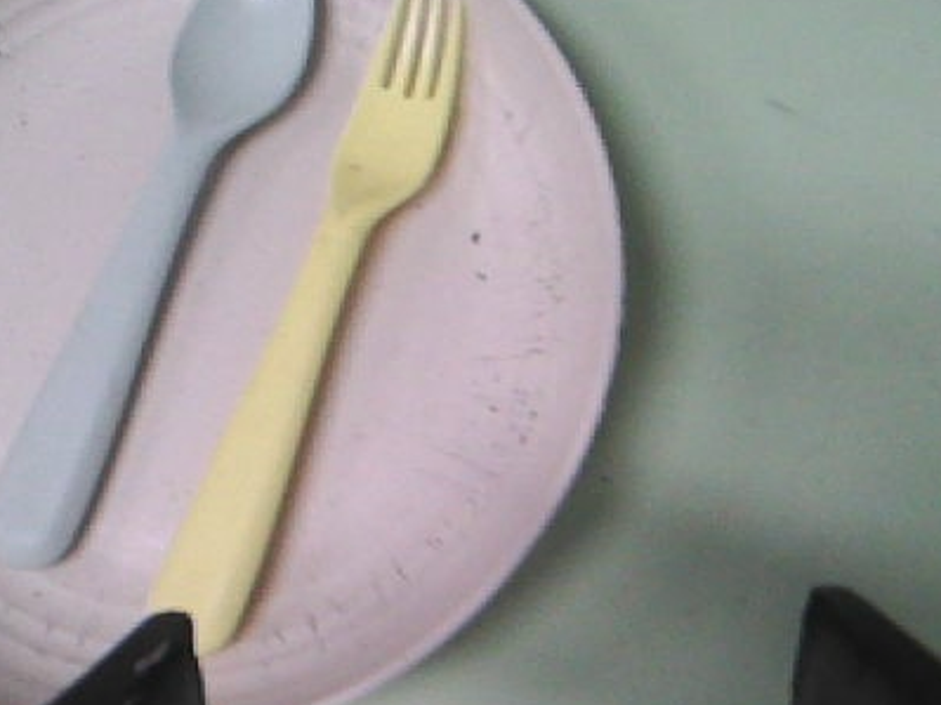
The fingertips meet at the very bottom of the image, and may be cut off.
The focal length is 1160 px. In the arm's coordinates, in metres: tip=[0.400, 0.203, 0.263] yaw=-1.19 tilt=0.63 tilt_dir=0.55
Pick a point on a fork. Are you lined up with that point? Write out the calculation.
Fork: at (392, 140)
Where the gripper would land if it went straight down: (601, 686)
Gap right in the image ≈ -0.042 m
Gap up in the image ≈ 0.126 m
Image right, in the arm's axes = (cos(yaw), sin(yaw)) = (cos(-1.19), sin(-1.19)) = (0.372, -0.928)
Image up, in the arm's axes = (-sin(yaw), cos(yaw)) = (0.928, 0.372)
Move = gap right × image right + gap up × image up = -0.042 × (0.372, -0.928) + 0.126 × (0.928, 0.372) = (0.101, 0.086) m
New position = tip + move = (0.400, 0.203) + (0.101, 0.086) = (0.501, 0.289) m
Distance to move = √(0.101² + 0.086²) = 0.133 m
Lined up (within 0.02 m)? 0.133 ≥ 0.02, so no
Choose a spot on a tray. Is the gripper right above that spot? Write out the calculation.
Tray: at (880, 81)
Where the gripper would land if it went straight down: (601, 686)
Gap right in the image ≈ 0.073 m
Gap up in the image ≈ 0.138 m
Image right, in the arm's axes = (cos(yaw), sin(yaw)) = (cos(-1.19), sin(-1.19)) = (0.372, -0.928)
Image up, in the arm's axes = (-sin(yaw), cos(yaw)) = (0.928, 0.372)
Move = gap right × image right + gap up × image up = 0.073 × (0.372, -0.928) + 0.138 × (0.928, 0.372) = (0.155, -0.016) m
New position = tip + move = (0.400, 0.203) + (0.155, -0.016) = (0.555, 0.187) m
Distance to move = √(0.155² + (-0.016)²) = 0.156 m
Lined up (within 0.02 m)? 0.156 ≥ 0.02, so no
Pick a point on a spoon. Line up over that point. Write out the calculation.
Spoon: at (246, 34)
Where the gripper would land if it went straight down: (601, 686)
Gap right in the image ≈ -0.076 m
Gap up in the image ≈ 0.152 m
Image right, in the arm's axes = (cos(yaw), sin(yaw)) = (cos(-1.19), sin(-1.19)) = (0.372, -0.928)
Image up, in the arm's axes = (-sin(yaw), cos(yaw)) = (0.928, 0.372)
Move = gap right × image right + gap up × image up = -0.076 × (0.372, -0.928) + 0.152 × (0.928, 0.372) = (0.113, 0.127) m
New position = tip + move = (0.400, 0.203) + (0.113, 0.127) = (0.513, 0.330) m
Distance to move = √(0.113² + 0.127²) = 0.170 m
Lined up before moving (within 0.02 m)? 0.170 ≥ 0.02, so no
